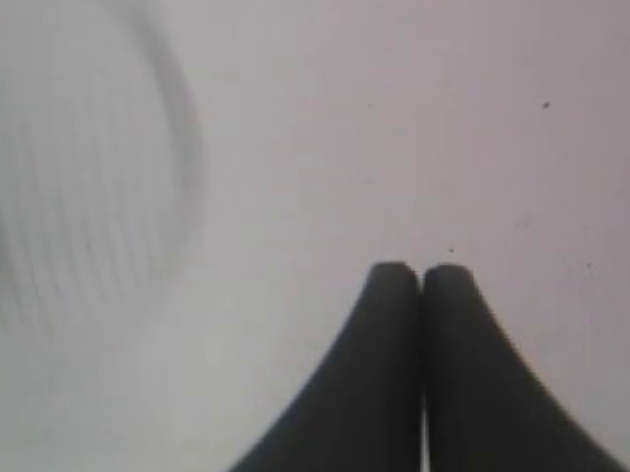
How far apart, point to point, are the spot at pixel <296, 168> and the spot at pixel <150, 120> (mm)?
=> roughly 46 mm
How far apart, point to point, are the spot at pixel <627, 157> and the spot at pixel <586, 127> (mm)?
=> roughly 13 mm
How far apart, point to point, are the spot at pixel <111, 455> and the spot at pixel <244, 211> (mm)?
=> roughly 92 mm
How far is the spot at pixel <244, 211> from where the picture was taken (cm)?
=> roughly 25.5 cm
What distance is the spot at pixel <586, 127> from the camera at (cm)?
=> roughly 21.8 cm
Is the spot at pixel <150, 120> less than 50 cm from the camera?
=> yes
